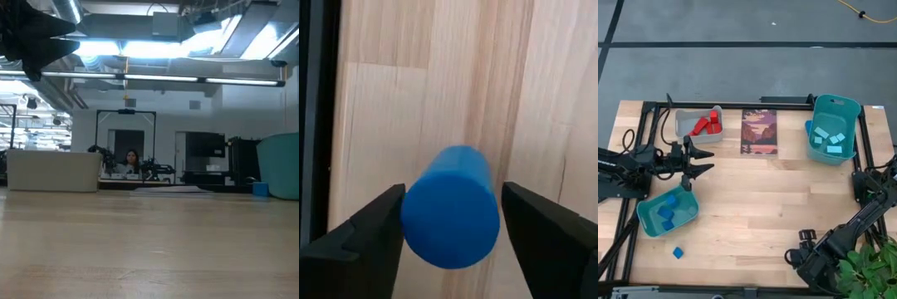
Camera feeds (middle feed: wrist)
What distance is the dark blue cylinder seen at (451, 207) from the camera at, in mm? 81 mm.
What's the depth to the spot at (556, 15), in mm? 122 mm.
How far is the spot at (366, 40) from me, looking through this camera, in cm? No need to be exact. 13 cm.
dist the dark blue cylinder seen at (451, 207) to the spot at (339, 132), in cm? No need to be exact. 9 cm.
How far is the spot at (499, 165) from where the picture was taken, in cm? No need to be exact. 13 cm.
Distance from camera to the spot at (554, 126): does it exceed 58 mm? Yes.
